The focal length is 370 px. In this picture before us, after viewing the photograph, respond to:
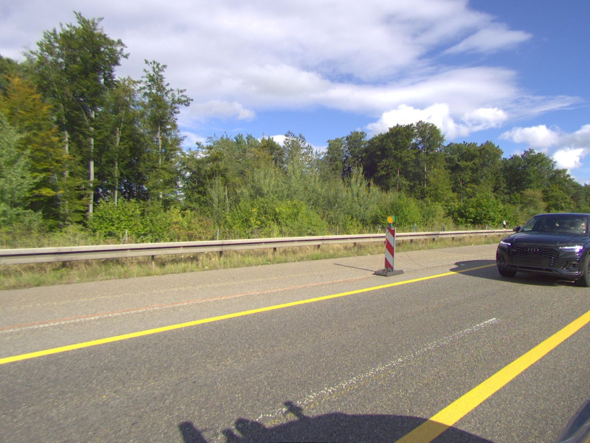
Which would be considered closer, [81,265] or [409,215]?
[81,265]

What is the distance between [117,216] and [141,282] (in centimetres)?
1379

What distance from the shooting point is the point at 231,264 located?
10.8 m

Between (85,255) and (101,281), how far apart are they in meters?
0.98

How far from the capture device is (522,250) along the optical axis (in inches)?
332

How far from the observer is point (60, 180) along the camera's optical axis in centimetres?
3919

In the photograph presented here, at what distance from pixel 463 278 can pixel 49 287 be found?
8954mm

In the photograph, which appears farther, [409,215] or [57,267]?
[409,215]

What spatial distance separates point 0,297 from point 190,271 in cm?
380

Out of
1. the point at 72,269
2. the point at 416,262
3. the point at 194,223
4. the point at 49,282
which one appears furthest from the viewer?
the point at 194,223

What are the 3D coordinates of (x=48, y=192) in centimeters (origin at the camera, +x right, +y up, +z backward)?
(-2409, 275, -3643)

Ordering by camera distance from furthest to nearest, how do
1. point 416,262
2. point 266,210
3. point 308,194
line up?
point 308,194 → point 266,210 → point 416,262

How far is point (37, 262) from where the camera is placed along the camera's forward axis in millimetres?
8499

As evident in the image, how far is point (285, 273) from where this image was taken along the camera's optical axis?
9.21 metres

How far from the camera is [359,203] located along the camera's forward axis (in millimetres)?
34366

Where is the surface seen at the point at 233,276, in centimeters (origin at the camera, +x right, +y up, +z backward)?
(-144, -125, -875)

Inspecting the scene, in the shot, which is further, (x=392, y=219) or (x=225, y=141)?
(x=225, y=141)

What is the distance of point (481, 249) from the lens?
16.2 m

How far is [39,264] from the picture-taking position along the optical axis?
8.73 m

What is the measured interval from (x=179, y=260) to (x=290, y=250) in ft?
12.8

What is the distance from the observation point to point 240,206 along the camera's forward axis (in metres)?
28.0

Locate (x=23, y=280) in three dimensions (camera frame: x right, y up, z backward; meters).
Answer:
(-5.65, -1.18, -7.81)

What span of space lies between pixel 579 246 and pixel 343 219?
2009cm
